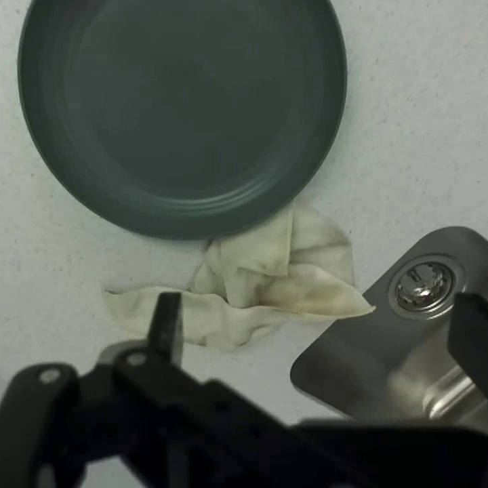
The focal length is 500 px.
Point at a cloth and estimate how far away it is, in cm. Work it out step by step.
Position in the image: (274, 276)
Opposite edges: (129, 330), (351, 250)
Size in the image = √((351 − 129)² + (330 − 250)²) = 236 px
True size ≈ 24.1 cm
Distance = focal length × true size ÷ size in the image = 500 × 24.1 ÷ 236 = 51.1 cm
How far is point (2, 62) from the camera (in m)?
0.40
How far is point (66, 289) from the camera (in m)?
0.50
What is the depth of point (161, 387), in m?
0.10
